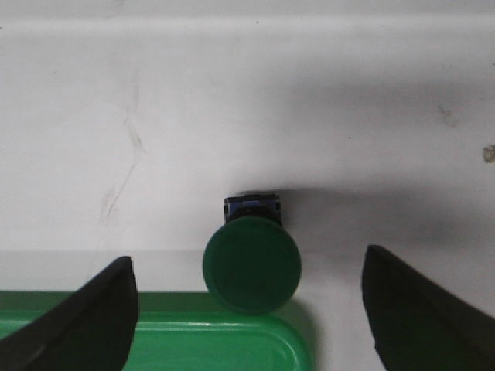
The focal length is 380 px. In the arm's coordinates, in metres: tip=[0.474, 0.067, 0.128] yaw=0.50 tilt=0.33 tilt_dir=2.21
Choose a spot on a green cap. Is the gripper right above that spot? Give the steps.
Green cap: at (252, 263)
Spot straight below the gripper: (257, 256)
Offset right in the image ≈ -0.003 m
Offset up in the image ≈ -0.003 m
Image right, in the arm's axes = (cos(yaw), sin(yaw)) = (cos(0.50), sin(0.50)) = (0.878, 0.479)
Image up, in the arm's axes = (-sin(yaw), cos(yaw)) = (-0.479, 0.878)
Move = offset right × image right + offset up × image up = -0.003 × (0.878, 0.479) + (-0.003) × (-0.479, 0.878) = (-0.001, -0.004) m
Goal = tip + move = (0.474, 0.067) + (-0.001, -0.004) = (0.473, 0.063) m
Distance to move = √((-0.001)² + (-0.004)²) = 0.004 m
Lined up (within 0.02 m)? 0.004 < 0.02, so yes
